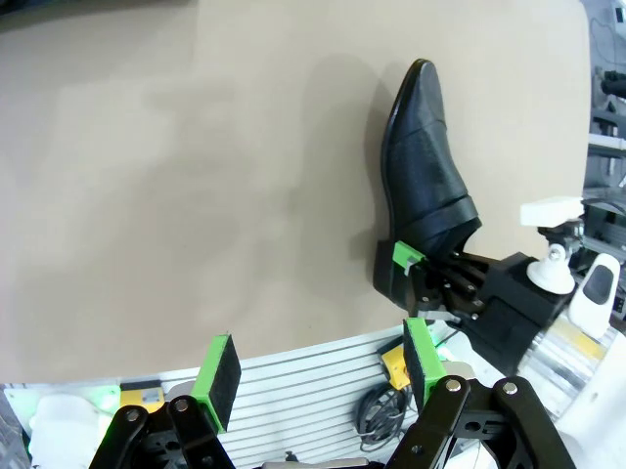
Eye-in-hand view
How much farther away does pixel (558,129) sit than pixel (296,248) in m?

About 0.119 m

depth of pixel (437,210)
Measure in m.

About 0.334 m

Next, the distance between pixel (206,301) and pixel (31,252). Measure in m.

About 0.201 m

What's the camera depth reading for pixel (37,41) in m?

About 0.223 m

how far is it pixel (146,256) to pixel (437,210)
Measure in m.

About 0.294 m

how far apart pixel (296,248) and pixel (558,129)
Measure in m.

About 0.518 m

